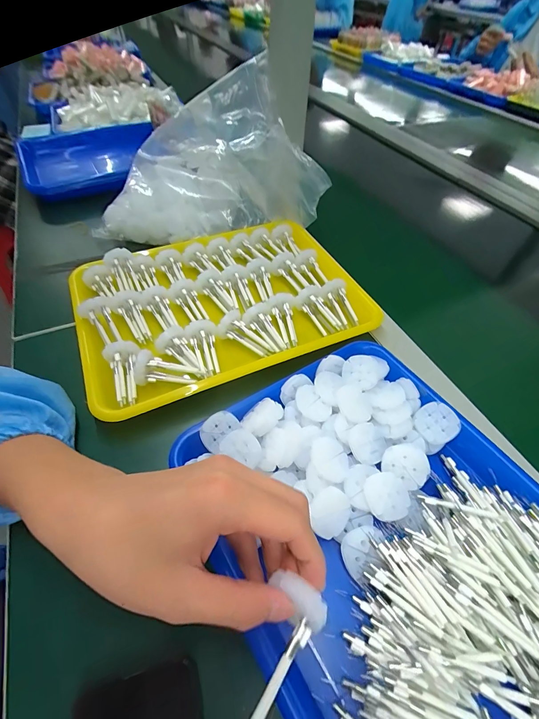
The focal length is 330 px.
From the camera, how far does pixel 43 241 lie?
0.64 m

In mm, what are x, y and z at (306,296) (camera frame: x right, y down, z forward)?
(45, -76, 404)

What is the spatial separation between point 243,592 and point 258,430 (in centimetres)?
12.5

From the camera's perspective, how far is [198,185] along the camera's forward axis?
1.735 feet

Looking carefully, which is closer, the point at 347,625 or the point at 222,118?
the point at 347,625

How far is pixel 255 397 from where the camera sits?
311 mm

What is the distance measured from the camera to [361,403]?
0.31m

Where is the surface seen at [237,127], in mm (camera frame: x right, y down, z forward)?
(-43, -311, 444)

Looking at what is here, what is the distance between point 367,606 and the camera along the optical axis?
0.23m

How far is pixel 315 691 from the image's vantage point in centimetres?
20.9

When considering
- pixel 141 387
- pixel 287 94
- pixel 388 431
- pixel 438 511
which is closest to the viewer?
pixel 438 511

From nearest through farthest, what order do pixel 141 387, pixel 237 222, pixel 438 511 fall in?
pixel 438 511, pixel 141 387, pixel 237 222

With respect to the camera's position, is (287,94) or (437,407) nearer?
(437,407)

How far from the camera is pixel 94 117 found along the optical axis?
103.8 centimetres

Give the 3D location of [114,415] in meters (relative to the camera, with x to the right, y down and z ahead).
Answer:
(-0.142, 0.051, 0.303)

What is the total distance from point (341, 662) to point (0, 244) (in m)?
1.37

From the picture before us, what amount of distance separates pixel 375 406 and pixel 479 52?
1849mm

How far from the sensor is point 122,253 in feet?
1.42

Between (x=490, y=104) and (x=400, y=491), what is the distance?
1457 millimetres

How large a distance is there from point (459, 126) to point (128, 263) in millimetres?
1341

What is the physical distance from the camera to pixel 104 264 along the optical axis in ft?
1.42

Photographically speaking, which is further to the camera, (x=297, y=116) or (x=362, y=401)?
(x=297, y=116)
